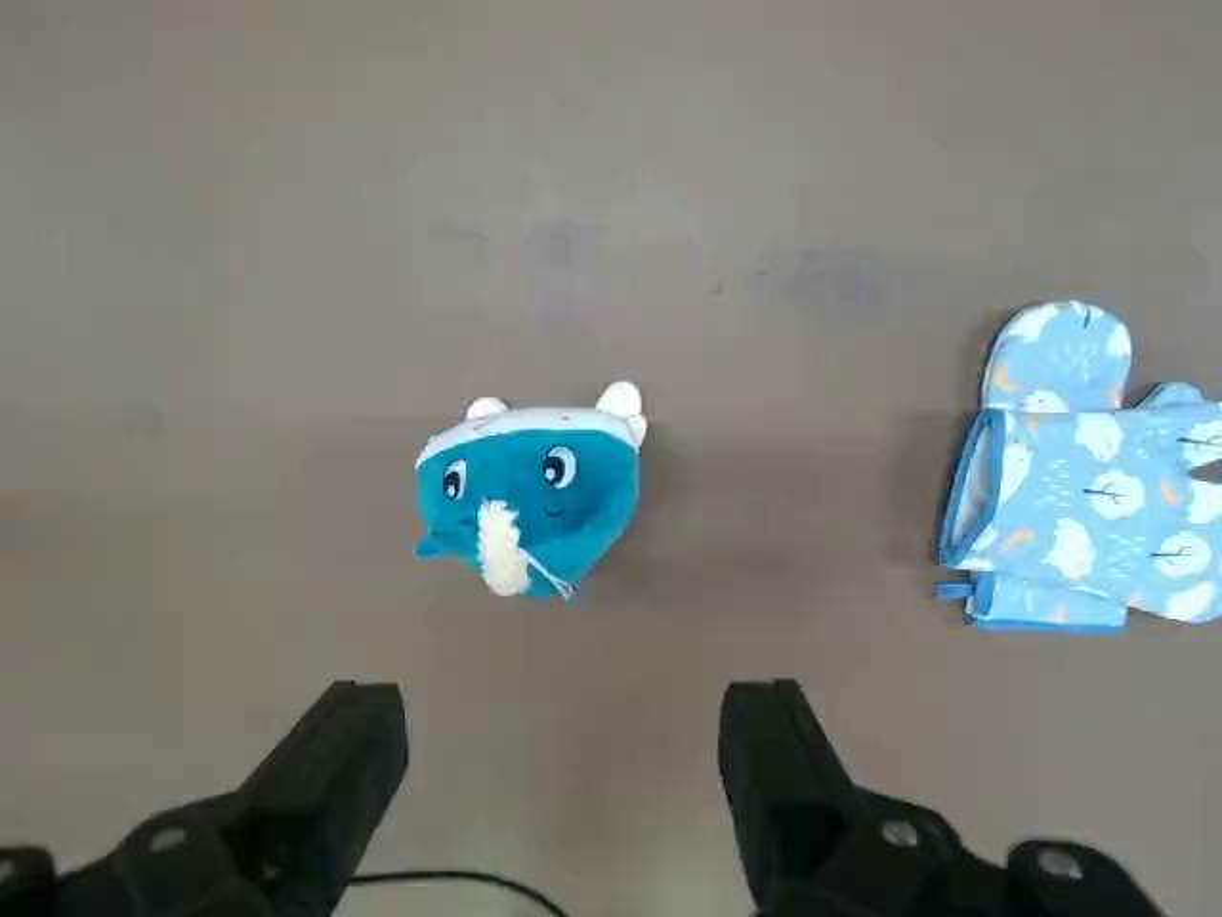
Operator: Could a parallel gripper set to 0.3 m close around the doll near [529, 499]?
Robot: yes
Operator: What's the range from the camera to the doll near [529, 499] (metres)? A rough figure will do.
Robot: approx. 0.41 m
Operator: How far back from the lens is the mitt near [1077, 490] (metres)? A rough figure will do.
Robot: approx. 0.56 m
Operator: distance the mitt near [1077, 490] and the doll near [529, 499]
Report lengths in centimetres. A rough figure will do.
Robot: approx. 43 cm
